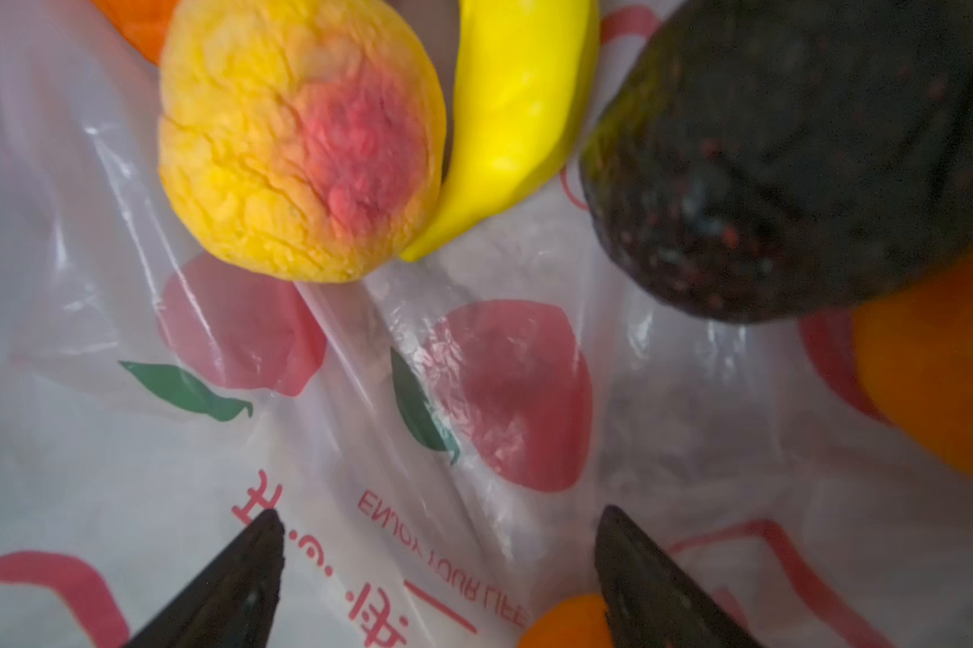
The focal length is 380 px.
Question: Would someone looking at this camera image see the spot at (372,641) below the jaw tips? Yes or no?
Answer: yes

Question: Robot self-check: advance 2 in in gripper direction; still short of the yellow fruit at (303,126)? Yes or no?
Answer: no

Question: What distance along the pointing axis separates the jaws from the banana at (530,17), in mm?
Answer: approx. 38 mm

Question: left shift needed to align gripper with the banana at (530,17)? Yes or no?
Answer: no

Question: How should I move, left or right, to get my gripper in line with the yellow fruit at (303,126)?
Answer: left

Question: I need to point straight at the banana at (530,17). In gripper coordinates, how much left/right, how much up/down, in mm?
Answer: right by 21 mm / up by 103 mm

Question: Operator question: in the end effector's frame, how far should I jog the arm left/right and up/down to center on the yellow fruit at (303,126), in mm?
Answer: left by 26 mm / up by 84 mm

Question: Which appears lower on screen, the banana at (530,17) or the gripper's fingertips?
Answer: the gripper's fingertips

